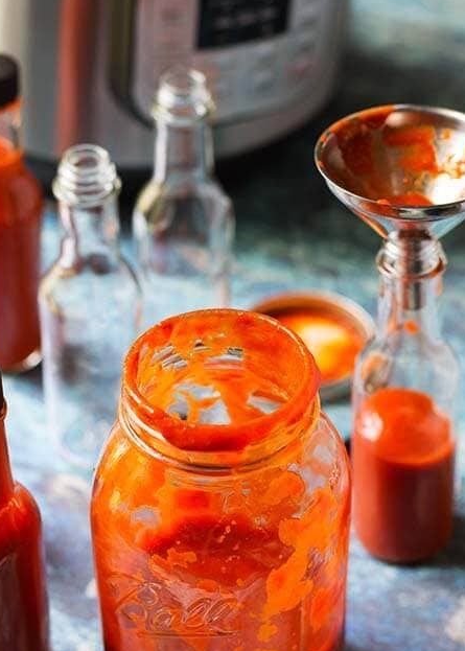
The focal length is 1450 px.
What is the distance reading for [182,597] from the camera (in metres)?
0.78

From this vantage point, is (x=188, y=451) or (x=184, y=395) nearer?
(x=188, y=451)

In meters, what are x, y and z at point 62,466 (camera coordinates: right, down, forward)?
(-0.12, 0.10, 1.01)

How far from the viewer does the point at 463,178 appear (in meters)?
0.85

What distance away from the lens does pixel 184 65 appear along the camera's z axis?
1133 mm

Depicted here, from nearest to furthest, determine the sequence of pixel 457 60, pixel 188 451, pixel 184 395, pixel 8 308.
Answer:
pixel 188 451
pixel 184 395
pixel 8 308
pixel 457 60

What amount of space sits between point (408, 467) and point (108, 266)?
0.26 metres

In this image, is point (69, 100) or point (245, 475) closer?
point (245, 475)

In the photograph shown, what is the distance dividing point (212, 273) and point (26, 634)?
0.42 meters

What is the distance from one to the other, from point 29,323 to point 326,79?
0.37 metres

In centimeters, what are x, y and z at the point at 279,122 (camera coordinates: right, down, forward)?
(4, -17, 123)

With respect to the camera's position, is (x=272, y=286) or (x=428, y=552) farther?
(x=272, y=286)

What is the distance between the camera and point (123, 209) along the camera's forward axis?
1242mm

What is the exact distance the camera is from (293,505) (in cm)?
77

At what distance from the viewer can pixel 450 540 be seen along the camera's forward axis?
97 cm

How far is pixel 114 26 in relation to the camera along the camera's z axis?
1111 mm

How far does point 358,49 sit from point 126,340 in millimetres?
503

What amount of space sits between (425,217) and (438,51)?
69 centimetres

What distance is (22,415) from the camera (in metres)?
1.05

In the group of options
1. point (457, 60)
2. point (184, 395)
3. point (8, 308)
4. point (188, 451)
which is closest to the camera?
point (188, 451)

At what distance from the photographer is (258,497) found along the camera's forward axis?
762mm

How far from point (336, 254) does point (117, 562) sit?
48 cm

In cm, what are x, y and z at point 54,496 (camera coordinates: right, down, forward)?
(-12, 12, 99)
